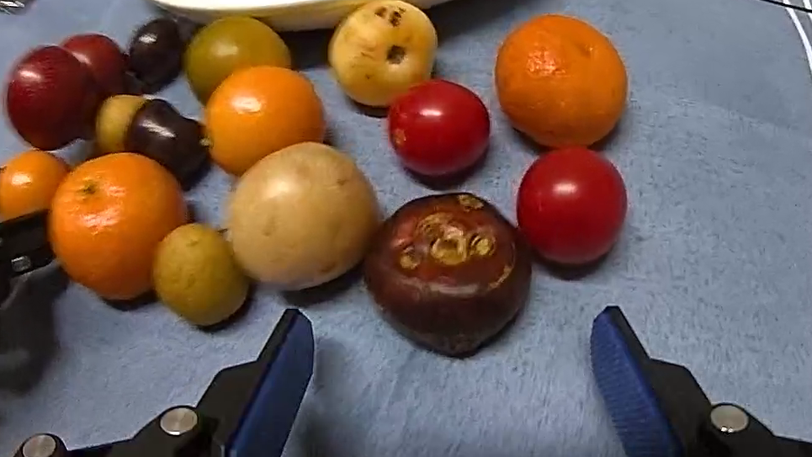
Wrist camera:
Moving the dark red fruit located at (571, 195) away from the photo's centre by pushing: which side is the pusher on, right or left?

Left

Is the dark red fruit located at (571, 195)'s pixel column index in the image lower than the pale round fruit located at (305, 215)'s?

No

